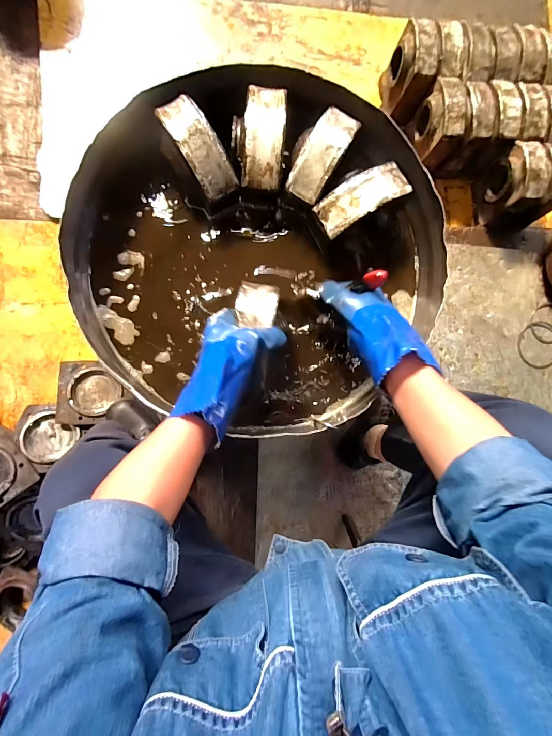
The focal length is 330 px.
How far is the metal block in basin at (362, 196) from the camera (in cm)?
52.7
